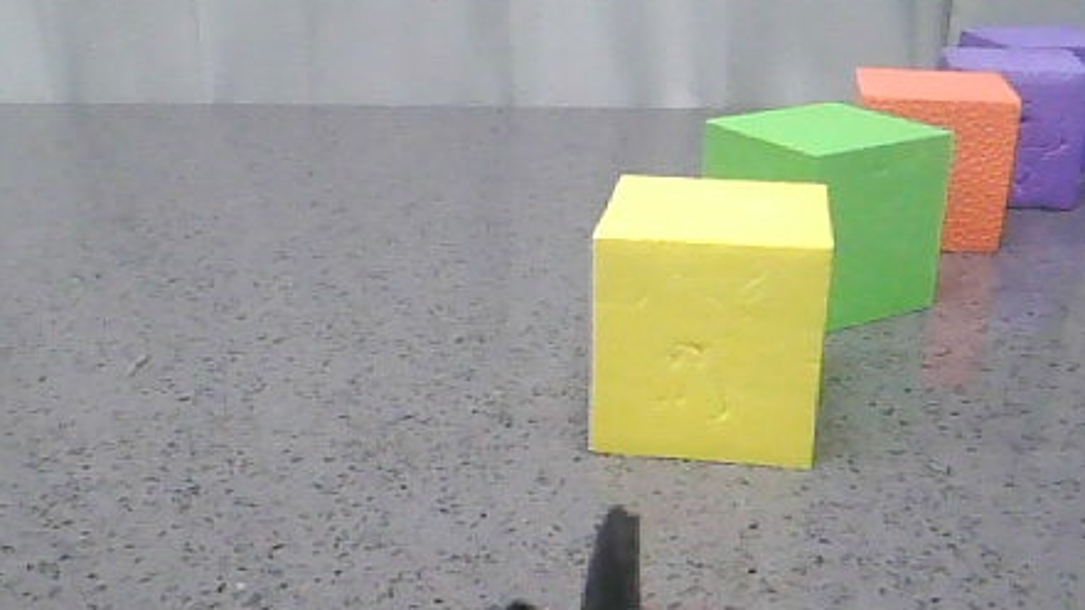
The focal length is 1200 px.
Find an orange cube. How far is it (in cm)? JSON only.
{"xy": [973, 104], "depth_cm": 46.0}
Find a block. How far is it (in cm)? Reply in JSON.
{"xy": [712, 266], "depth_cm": 30.1}
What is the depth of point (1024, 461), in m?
0.33
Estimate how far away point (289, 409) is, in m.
0.35
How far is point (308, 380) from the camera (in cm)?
37.2
